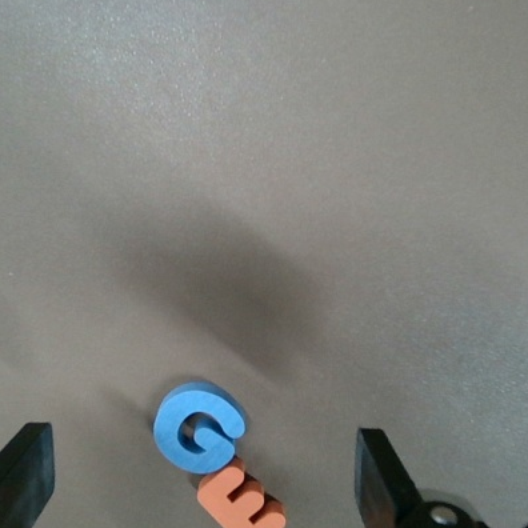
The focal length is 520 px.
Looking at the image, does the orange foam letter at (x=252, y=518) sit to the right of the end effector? Yes
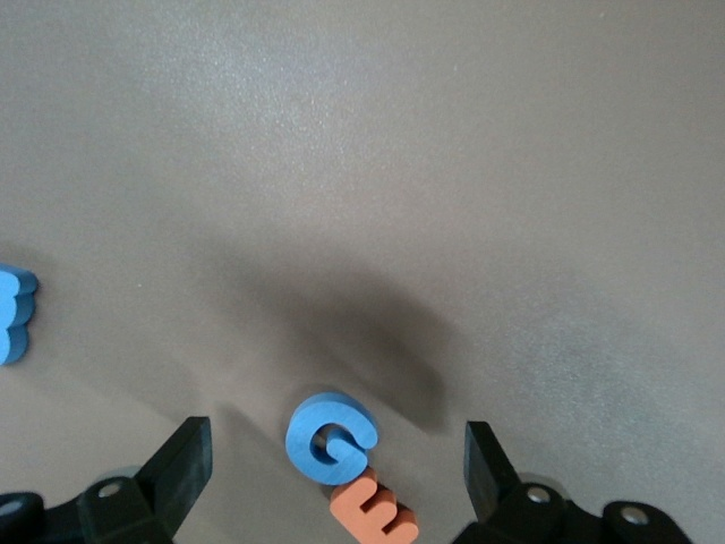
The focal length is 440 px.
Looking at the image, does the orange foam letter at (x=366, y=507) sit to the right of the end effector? Yes
